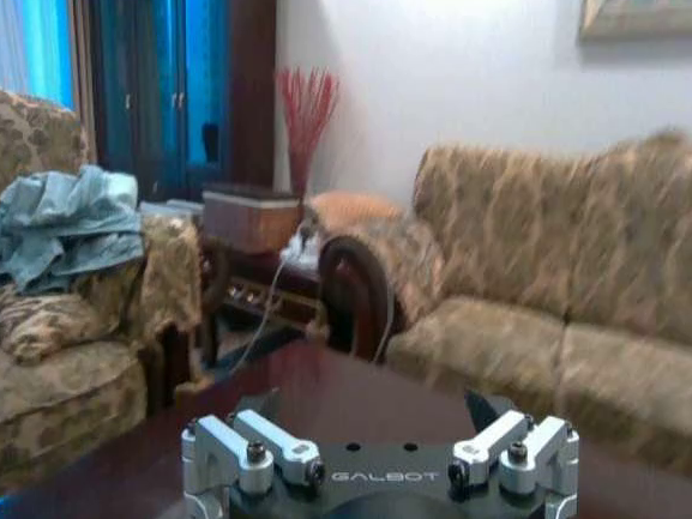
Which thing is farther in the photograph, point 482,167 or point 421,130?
point 421,130

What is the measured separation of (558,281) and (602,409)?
66.1 cm

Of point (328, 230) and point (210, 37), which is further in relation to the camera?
point (210, 37)

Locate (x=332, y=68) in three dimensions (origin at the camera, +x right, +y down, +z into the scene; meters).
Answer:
(-0.080, -0.885, 2.426)

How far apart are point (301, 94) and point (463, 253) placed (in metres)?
1.24

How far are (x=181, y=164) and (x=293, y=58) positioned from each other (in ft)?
2.95

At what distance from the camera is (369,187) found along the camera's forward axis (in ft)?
7.76

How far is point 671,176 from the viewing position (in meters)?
1.45

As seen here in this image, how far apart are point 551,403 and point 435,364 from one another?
337 millimetres

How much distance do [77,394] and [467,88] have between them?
193.2cm

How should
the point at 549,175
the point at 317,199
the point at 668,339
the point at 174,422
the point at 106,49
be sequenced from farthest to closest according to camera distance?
the point at 106,49, the point at 317,199, the point at 549,175, the point at 668,339, the point at 174,422

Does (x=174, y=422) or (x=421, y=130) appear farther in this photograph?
(x=421, y=130)

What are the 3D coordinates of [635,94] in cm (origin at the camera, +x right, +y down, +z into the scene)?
(127.7, -54.8, 169.7)

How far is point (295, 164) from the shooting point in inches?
94.01

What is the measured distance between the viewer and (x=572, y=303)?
1564 millimetres

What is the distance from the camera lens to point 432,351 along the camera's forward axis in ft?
4.16

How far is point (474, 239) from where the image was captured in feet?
5.78

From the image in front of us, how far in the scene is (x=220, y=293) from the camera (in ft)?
4.30

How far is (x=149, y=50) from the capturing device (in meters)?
2.74

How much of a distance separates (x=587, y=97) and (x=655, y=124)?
0.28m

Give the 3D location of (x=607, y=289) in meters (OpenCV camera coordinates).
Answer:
(1.033, 0.089, 1.508)

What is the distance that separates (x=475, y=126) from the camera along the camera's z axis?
2.04 meters

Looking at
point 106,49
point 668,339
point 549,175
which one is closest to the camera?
point 668,339
